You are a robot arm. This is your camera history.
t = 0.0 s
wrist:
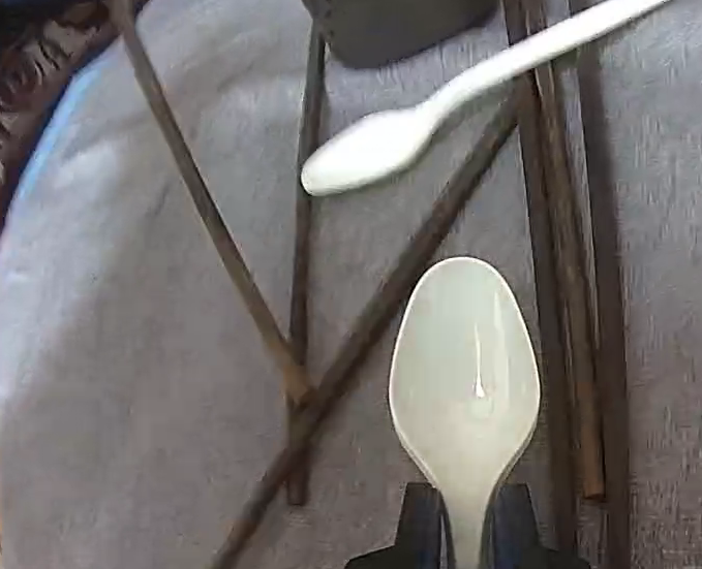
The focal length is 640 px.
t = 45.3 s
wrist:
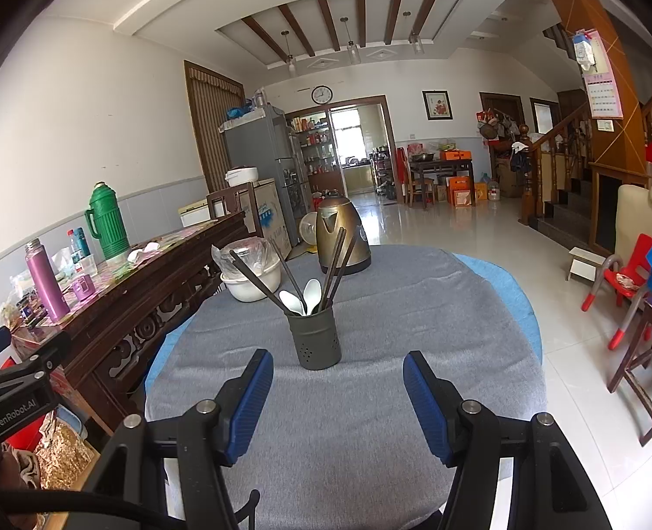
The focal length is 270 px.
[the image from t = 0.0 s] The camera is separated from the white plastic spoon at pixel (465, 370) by one hundred thirty-four millimetres.
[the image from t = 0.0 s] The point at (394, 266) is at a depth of one hundred eighty-five millimetres.
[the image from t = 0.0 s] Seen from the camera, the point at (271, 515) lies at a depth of one hundred sixty-five millimetres.
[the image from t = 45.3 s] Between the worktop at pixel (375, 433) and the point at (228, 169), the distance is three thousand one hundred fifty-nine millimetres.
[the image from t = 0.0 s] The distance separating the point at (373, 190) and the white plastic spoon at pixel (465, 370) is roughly ninety-four millimetres.
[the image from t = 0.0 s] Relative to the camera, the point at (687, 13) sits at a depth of one hundred eighty millimetres.
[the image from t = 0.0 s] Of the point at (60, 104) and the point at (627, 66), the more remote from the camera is the point at (60, 104).
